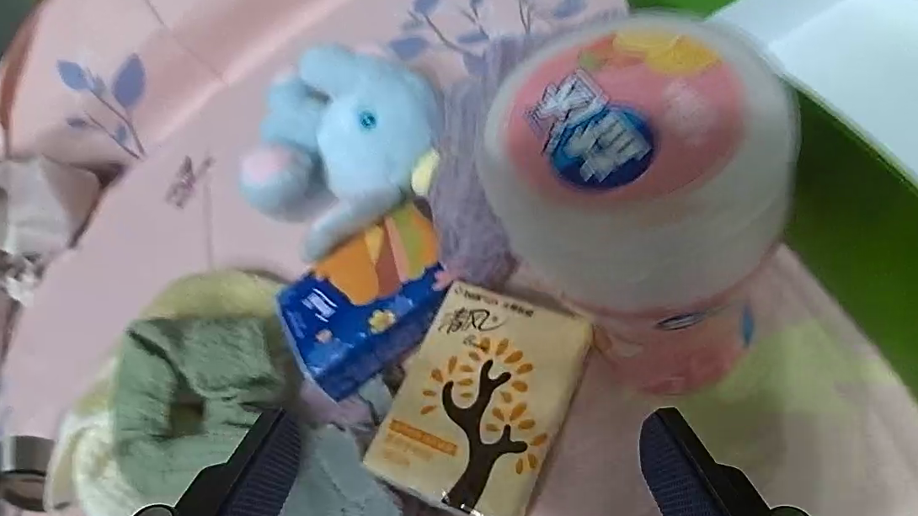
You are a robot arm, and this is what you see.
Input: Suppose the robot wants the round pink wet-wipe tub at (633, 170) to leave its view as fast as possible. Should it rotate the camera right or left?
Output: left
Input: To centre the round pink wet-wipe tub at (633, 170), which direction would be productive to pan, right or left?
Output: right
